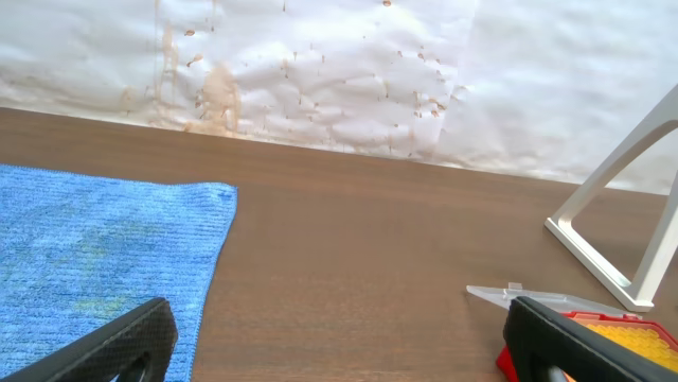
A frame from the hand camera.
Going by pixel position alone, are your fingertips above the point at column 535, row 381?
Yes.
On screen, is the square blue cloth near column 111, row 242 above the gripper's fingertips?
Yes.
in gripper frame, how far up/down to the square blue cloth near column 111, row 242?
Down by 4.7 inches.
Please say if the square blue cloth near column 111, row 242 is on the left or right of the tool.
Left.
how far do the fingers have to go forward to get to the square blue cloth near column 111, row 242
7.6 inches.
